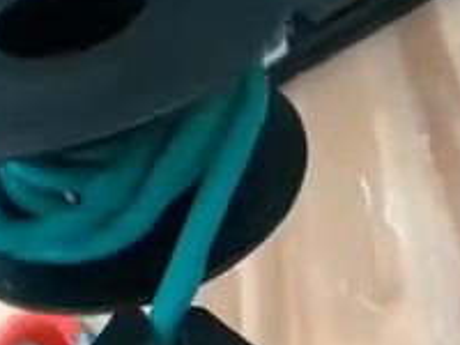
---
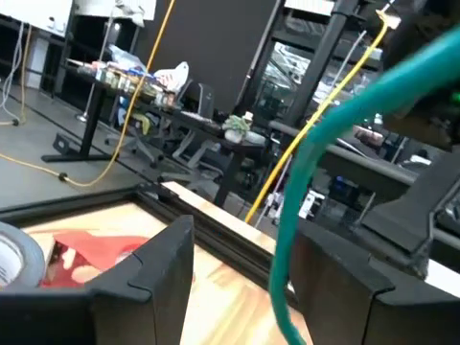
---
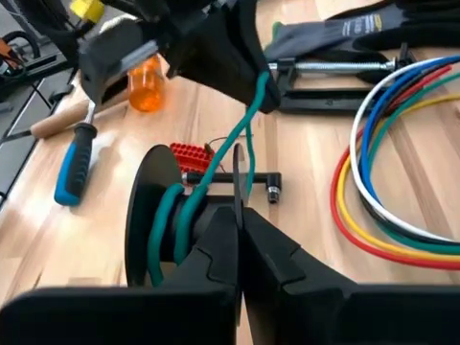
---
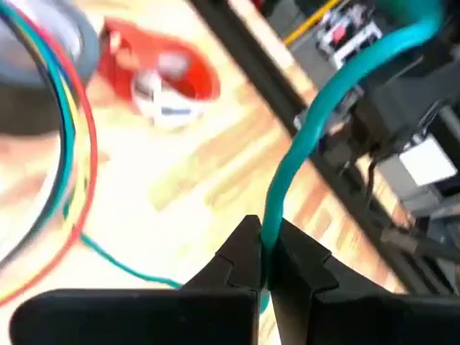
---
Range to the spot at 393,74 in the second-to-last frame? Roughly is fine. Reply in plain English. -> I'd estimate 12 inches.
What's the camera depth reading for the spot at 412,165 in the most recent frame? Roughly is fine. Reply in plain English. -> Depth: 113 inches.
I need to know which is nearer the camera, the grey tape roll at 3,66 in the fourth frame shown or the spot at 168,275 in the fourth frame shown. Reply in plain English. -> Looks like the grey tape roll at 3,66 in the fourth frame shown.
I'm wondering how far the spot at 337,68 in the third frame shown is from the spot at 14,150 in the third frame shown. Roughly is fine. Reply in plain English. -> I'd say 96 inches.
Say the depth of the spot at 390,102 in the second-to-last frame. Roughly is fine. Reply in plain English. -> The spot at 390,102 in the second-to-last frame sits about 12 inches away.
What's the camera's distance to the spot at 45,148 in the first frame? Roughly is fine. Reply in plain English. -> It's roughly 4 inches from the lens.
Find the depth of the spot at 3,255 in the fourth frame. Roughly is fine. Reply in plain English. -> Depth: 8 inches.
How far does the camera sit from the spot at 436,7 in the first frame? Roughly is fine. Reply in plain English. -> 17 inches or so.
